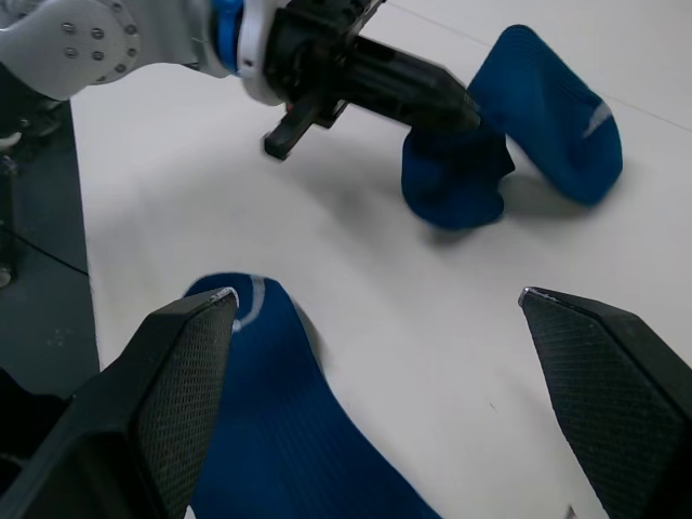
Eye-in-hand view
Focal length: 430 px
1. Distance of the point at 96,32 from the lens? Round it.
around 21 centimetres
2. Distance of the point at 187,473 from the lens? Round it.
around 7 centimetres
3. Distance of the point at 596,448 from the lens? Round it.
around 7 centimetres
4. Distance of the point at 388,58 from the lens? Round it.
around 21 centimetres
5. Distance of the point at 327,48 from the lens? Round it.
around 20 centimetres
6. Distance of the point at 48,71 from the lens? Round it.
around 21 centimetres
